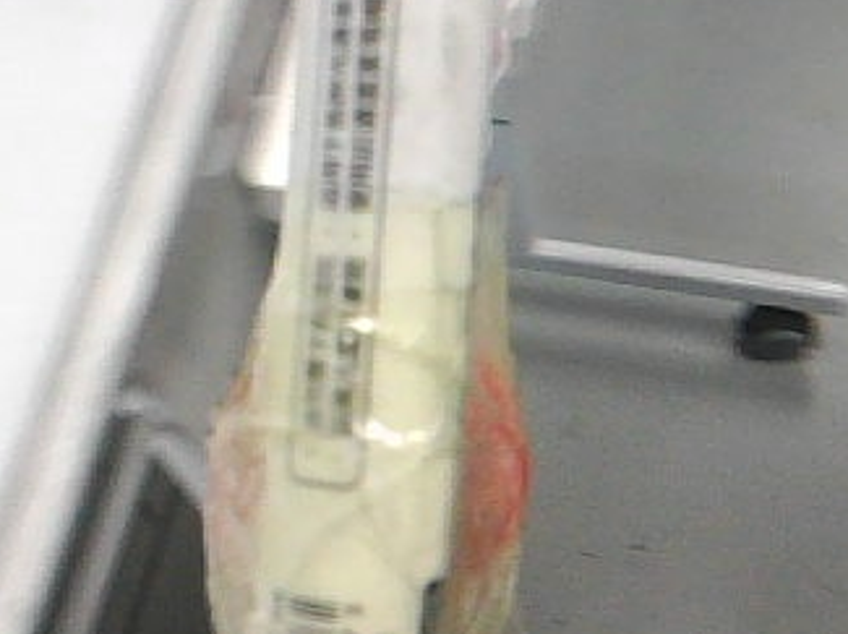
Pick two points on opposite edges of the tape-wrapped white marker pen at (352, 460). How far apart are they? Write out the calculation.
True size ~ 1.9 cm
Edge pixels: (212, 448), (461, 470)
Apparent size = sqrt((461 - 212)**2 + (470 - 448)**2) = 250 px
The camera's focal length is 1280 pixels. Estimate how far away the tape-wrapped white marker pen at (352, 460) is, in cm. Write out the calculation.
Depth = focal length * true size / apparent size = 1280 * 1.9 / 250 = 9.7 cm
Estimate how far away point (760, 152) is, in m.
1.257
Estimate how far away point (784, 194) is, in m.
1.235
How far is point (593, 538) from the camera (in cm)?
112.4
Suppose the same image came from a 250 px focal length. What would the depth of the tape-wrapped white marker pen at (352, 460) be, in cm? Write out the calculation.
Depth = focal length * true size / apparent size = 250 * 1.9 / 250 = 1.9 cm
